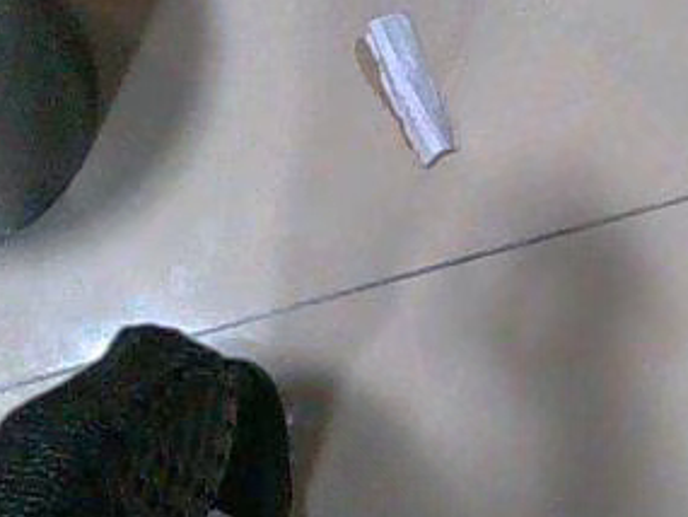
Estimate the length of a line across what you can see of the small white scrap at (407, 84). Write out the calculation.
Actual span ≈ 9.3 cm
Opposite edges: (381, 17), (437, 158)
Span in pixels = √((437 - 381)² + (158 - 17)²) = 152 px
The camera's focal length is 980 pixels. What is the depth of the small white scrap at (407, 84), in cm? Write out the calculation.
Distance from the camera = focal length · actual span / span in pixels = 980 · 9.3 / 152 = 60.0 cm
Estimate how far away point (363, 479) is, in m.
0.600
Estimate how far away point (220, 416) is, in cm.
9.8
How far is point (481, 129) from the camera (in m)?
0.615
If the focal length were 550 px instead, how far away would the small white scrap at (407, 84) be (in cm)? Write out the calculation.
Distance from the camera = focal length · actual span / span in pixels = 550 · 9.3 / 152 = 33.7 cm
